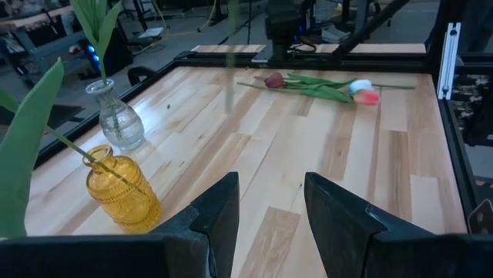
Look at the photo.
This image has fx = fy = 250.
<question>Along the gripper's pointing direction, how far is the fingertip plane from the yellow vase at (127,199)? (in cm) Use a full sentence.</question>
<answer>For the fingertips to be even with the yellow vase at (127,199), the arm must advance 17.2 centimeters.</answer>
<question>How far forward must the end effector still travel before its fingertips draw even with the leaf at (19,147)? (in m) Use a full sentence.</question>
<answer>Measured along the approach axis, the fingertips are short of the leaf at (19,147) by 0.017 meters.</answer>
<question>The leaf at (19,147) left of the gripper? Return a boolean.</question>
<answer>True</answer>
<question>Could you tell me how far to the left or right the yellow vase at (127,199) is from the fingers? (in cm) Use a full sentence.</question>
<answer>The lateral shift required before the jaws line up with the yellow vase at (127,199) is 16.4 centimeters to the left.</answer>
